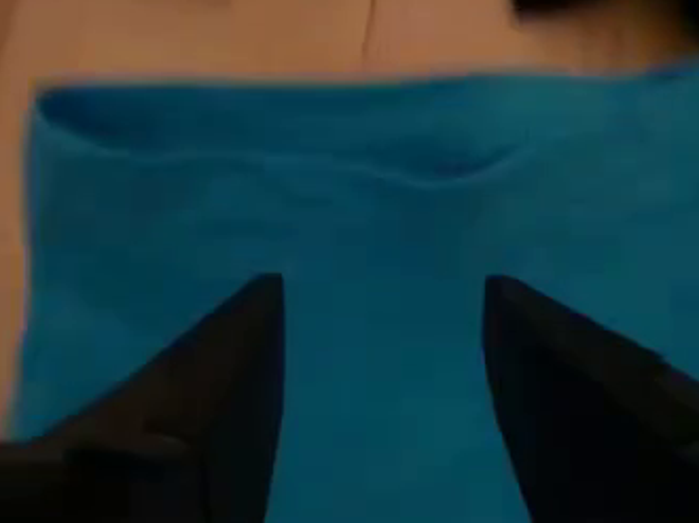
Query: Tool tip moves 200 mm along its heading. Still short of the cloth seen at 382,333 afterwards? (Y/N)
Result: N.
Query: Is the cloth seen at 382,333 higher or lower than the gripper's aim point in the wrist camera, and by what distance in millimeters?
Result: 49 mm down.
